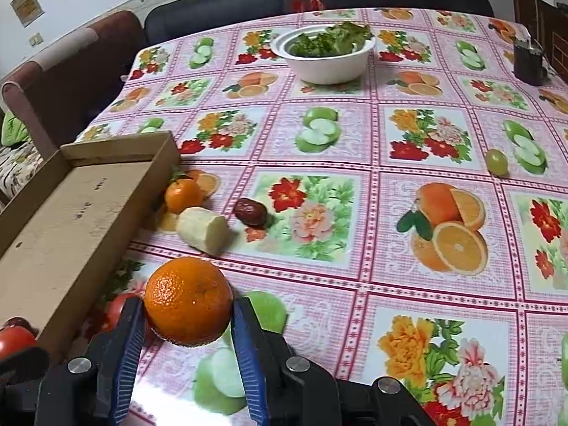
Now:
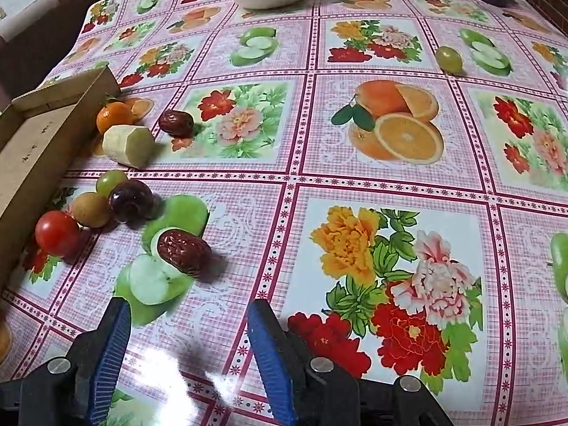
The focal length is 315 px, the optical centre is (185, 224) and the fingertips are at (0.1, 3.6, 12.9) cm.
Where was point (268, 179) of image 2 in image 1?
[342, 285]
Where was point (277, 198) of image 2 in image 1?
[350, 305]
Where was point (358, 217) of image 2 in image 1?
[416, 326]
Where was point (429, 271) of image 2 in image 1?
[467, 373]
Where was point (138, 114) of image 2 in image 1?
[205, 190]
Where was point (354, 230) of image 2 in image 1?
[413, 338]
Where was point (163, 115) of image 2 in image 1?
[237, 201]
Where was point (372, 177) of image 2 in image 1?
[429, 288]
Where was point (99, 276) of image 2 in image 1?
[177, 364]
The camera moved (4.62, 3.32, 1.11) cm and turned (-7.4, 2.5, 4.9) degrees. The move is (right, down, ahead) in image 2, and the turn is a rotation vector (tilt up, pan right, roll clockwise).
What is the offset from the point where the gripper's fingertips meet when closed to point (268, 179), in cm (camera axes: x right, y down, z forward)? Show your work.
Match in image 1: (342, 285)
Lens distortion: too large to triangulate
Depth by eye ≈ 17.9 cm
Right of the camera ≈ 4.9 cm
Down from the camera ≈ -2.7 cm
From the fingertips = (right, down, depth) - fingertips = (4.9, -2.7, 17.9) - (0.1, 3.6, 12.9) = (4.8, -6.3, 5.0) cm
Would closing now pinch that exact spot? no
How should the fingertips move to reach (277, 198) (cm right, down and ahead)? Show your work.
Match in image 1: (350, 305)
Lens distortion: too large to triangulate
Depth by eye ≈ 16.9 cm
Right of the camera ≈ 5.1 cm
Down from the camera ≈ -1.5 cm
From the fingertips = (right, down, depth) - fingertips = (5.1, -1.5, 16.9) - (0.1, 3.6, 12.9) = (5.0, -5.1, 4.0) cm
Would closing now pinch that exact spot? no
